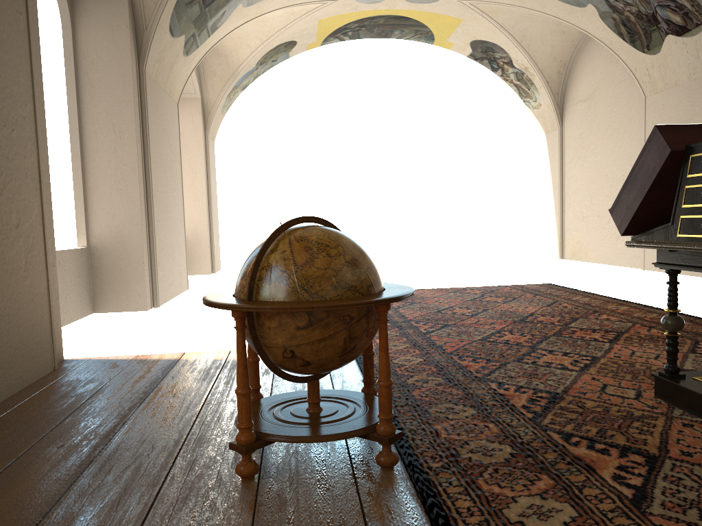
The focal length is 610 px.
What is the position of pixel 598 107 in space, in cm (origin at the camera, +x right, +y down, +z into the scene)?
(696, -470, 1706)

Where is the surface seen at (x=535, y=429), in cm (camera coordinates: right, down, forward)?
(119, 99, 390)

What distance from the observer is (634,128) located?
15.3m

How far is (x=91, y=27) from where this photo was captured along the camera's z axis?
396 inches

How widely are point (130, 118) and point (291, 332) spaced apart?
825 cm

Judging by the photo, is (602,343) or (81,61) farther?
(81,61)

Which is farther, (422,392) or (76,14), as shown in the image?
(76,14)

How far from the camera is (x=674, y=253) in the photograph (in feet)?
13.9

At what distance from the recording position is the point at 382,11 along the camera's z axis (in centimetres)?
1761

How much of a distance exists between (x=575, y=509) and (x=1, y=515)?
279 centimetres

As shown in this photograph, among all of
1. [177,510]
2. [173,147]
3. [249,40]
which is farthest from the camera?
[249,40]

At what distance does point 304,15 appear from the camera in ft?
54.1

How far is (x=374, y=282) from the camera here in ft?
11.5

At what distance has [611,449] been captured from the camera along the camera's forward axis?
11.6 ft

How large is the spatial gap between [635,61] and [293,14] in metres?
8.75

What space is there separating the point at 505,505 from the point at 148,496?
71.5 inches

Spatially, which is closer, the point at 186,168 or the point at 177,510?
the point at 177,510

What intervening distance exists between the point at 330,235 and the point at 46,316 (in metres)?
3.95

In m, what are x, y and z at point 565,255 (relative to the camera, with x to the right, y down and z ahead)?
(6.90, -0.65, 19.58)

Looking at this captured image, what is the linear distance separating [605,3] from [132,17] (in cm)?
1018

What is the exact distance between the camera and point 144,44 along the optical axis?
10.5 meters

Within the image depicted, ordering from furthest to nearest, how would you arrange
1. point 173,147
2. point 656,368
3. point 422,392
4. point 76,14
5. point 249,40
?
point 249,40 → point 173,147 → point 76,14 → point 656,368 → point 422,392

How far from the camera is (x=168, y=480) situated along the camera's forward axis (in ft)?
11.1
